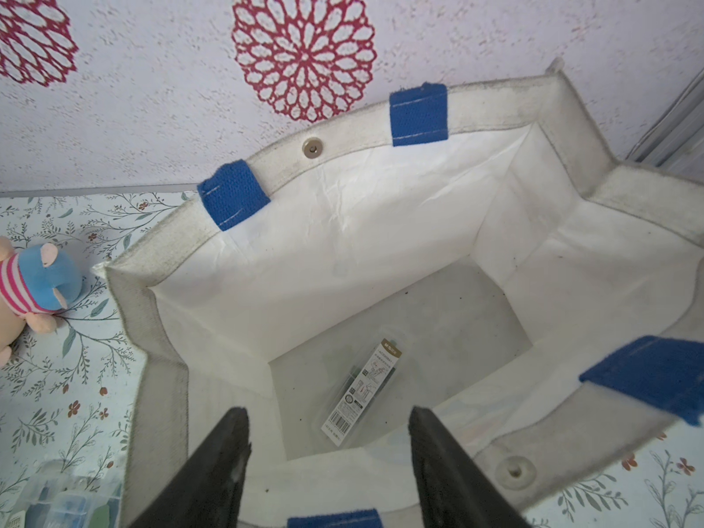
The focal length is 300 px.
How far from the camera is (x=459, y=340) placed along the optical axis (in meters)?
0.347

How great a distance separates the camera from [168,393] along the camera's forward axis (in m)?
0.134

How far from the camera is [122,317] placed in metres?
0.143

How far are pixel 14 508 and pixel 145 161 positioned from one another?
18.25 inches

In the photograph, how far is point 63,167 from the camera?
503 millimetres

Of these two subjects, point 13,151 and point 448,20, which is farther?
point 13,151

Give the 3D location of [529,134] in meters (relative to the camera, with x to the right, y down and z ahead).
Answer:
(0.119, -0.082, 0.209)

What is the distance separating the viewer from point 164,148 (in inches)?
18.43

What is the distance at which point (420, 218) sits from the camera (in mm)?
290

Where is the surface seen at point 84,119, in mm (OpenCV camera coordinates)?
(-415, -209, 419)

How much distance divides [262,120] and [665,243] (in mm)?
436

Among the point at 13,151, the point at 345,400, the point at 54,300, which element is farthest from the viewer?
the point at 13,151

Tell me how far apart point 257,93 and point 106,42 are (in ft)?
0.601

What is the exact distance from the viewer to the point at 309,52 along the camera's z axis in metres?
0.346

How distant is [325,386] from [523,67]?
41.2cm

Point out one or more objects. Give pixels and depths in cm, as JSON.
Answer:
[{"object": "canvas bag", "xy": [166, 255], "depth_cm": 17.5}]

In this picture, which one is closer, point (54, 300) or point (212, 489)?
point (212, 489)

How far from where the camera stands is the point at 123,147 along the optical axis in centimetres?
46.5
